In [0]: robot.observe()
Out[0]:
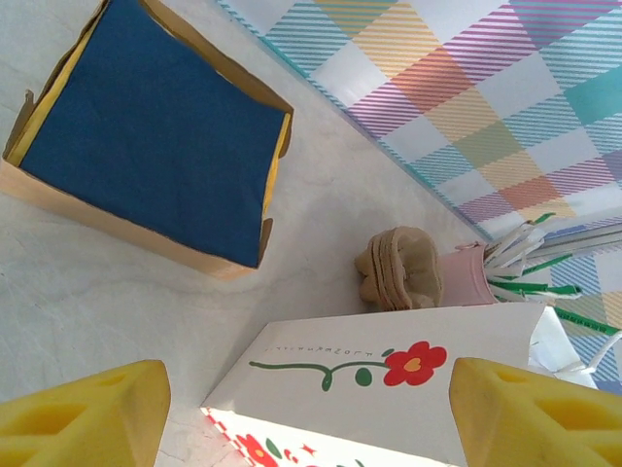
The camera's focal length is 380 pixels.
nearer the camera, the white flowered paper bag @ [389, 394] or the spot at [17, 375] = white flowered paper bag @ [389, 394]
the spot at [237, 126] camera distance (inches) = 15.9
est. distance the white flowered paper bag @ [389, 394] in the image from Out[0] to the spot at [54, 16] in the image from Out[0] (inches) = 16.4
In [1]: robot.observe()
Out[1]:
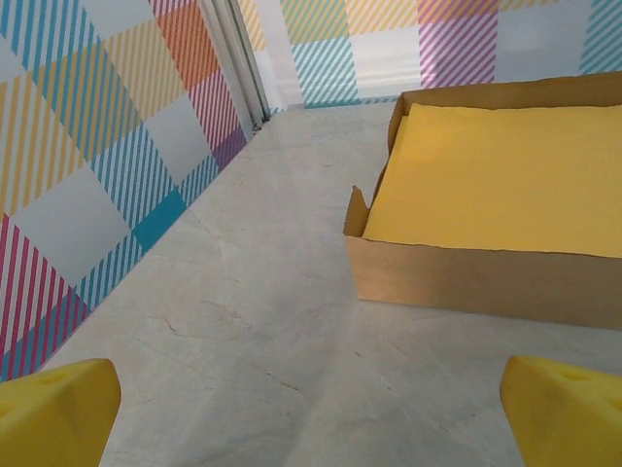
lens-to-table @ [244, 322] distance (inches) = 10.4
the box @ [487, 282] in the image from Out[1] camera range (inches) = 8.1
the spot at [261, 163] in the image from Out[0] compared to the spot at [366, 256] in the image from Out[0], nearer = spot at [261, 163] in the image from Out[0]
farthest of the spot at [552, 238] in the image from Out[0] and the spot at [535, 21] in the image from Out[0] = spot at [552, 238] in the image from Out[0]
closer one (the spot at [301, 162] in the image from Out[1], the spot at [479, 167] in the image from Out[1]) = spot at [479, 167] in the image from Out[1]
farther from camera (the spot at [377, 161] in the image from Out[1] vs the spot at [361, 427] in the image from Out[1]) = spot at [377, 161] in the image from Out[1]
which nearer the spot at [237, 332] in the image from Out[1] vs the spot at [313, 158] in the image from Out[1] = spot at [237, 332] in the image from Out[1]
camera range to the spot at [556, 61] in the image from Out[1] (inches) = 17.1
